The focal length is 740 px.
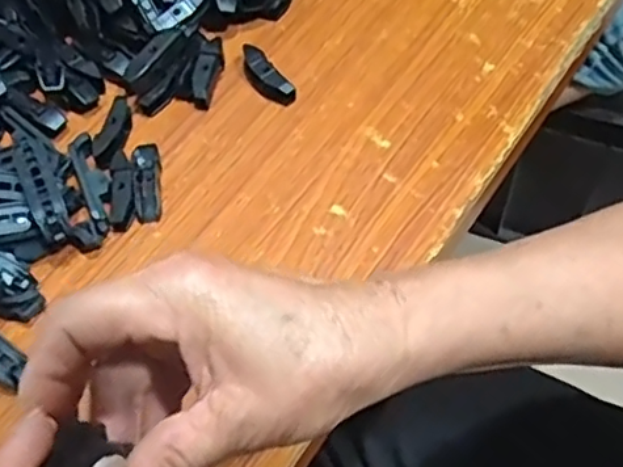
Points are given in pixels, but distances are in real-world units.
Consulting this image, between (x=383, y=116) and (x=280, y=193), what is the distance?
0.280 ft

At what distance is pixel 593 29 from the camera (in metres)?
0.497

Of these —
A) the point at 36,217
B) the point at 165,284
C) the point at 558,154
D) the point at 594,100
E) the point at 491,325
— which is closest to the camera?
the point at 165,284

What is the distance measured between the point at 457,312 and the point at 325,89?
9.96 inches

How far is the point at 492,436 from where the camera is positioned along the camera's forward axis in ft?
1.546

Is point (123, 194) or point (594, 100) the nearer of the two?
point (123, 194)

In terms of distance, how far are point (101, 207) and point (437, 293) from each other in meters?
0.240

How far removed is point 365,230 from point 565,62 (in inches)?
7.07

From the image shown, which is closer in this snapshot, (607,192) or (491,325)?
(491,325)

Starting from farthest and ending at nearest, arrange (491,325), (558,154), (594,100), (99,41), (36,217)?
(558,154)
(594,100)
(99,41)
(36,217)
(491,325)

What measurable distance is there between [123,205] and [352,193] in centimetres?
13.6

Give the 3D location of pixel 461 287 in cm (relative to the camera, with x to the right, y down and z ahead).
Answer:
(5.5, 2.0, 27.6)

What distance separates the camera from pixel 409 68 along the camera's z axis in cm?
49.1

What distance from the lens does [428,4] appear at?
51.9cm

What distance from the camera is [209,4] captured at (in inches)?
19.90

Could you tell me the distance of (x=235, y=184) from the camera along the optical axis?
0.454 m

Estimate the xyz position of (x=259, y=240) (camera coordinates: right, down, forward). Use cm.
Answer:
(-3.1, 0.4, 43.3)

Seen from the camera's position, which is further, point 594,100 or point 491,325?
point 594,100

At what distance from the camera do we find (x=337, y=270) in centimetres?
41.5

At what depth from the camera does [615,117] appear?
798 millimetres

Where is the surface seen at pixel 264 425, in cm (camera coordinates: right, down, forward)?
(-1.6, 6.4, 24.7)

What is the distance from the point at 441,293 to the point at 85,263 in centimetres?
23.8

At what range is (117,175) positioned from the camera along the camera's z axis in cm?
44.8
